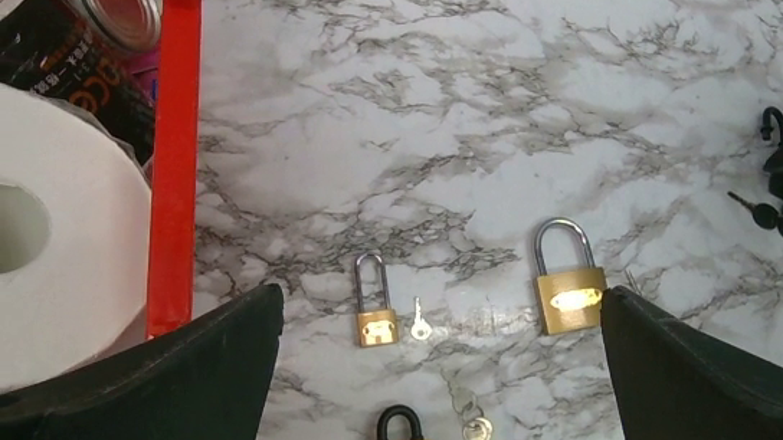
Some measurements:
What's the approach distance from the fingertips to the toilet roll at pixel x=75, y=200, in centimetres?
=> 6 centimetres
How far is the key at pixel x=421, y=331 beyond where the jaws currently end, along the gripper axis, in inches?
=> 6 inches
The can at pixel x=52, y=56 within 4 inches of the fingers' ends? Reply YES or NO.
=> NO
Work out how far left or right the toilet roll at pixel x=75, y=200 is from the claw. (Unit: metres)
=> 0.13 metres left
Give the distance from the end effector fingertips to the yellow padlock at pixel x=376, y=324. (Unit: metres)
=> 0.30 metres
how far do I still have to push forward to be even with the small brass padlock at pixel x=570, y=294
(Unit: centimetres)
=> 19 centimetres
